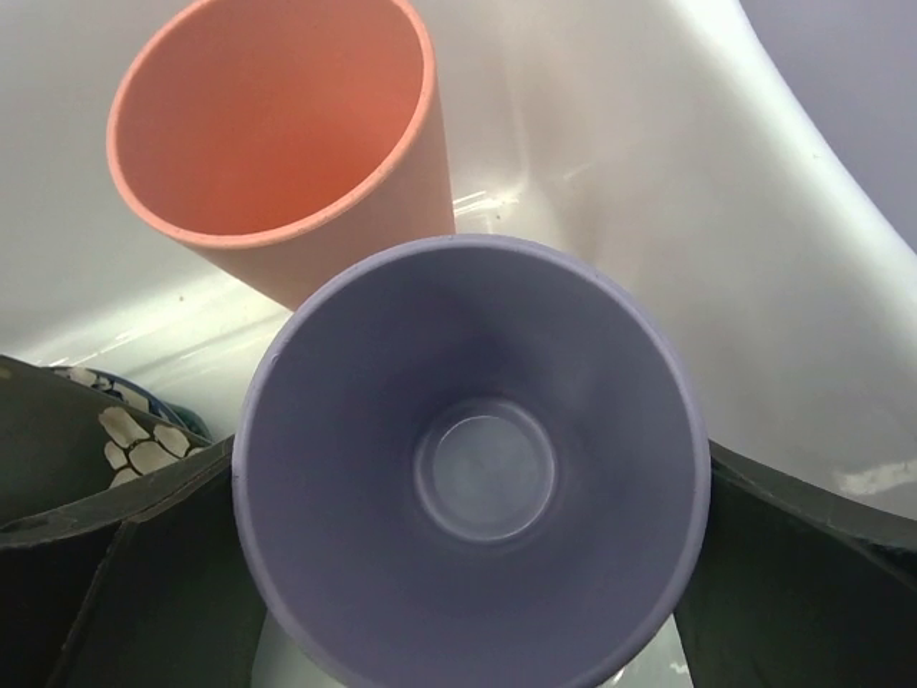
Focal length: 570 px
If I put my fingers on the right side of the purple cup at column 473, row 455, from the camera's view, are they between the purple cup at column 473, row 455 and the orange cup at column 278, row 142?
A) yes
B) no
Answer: B
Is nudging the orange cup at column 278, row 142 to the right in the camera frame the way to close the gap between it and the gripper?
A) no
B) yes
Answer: B
